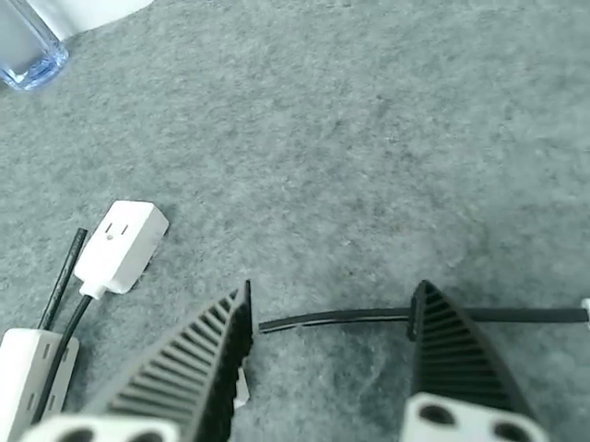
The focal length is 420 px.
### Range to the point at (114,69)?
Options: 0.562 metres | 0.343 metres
0.343 metres

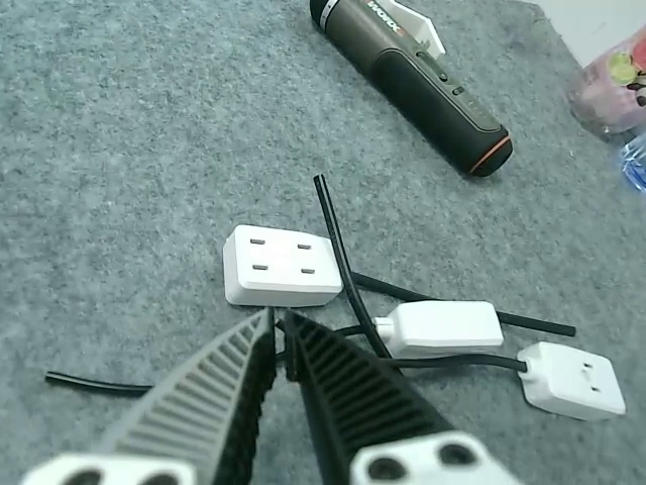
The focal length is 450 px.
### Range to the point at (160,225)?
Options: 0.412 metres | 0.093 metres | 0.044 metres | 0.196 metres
0.196 metres

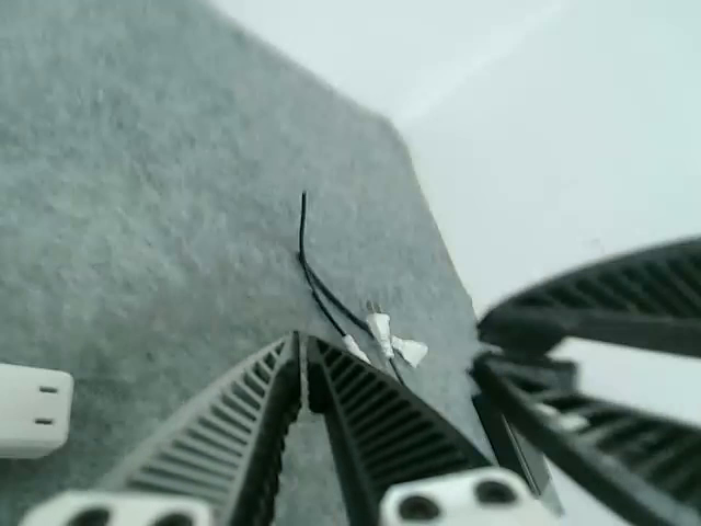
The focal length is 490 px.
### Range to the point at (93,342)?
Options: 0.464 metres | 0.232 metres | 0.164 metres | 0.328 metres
0.232 metres

